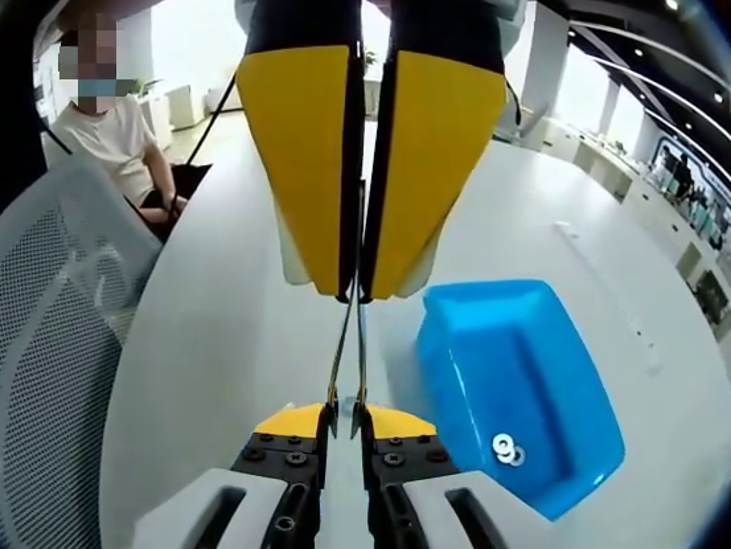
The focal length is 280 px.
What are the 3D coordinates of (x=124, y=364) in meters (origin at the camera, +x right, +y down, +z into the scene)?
(-0.195, 0.073, 0.156)

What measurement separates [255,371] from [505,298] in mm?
195

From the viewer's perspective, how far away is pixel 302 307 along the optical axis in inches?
8.82

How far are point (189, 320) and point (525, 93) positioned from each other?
433.3 cm

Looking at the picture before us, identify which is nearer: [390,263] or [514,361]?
[390,263]

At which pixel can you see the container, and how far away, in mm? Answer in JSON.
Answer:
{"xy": [545, 356], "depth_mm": 193}

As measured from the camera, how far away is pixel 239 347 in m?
0.190

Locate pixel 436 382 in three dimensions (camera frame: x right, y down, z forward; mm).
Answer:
(48, 71, 171)

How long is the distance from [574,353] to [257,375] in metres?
0.237

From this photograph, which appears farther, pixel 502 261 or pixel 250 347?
pixel 502 261

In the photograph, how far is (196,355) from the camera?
0.178 metres

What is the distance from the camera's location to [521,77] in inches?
103.78

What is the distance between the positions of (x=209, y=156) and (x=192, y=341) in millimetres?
2659

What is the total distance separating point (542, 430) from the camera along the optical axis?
0.159 m

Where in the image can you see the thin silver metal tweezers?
(340, 355)

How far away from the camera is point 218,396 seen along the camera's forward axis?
16.0 centimetres

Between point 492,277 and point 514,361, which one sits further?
point 492,277

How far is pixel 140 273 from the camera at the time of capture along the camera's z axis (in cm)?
22.8

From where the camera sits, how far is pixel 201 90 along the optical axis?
2.958 meters
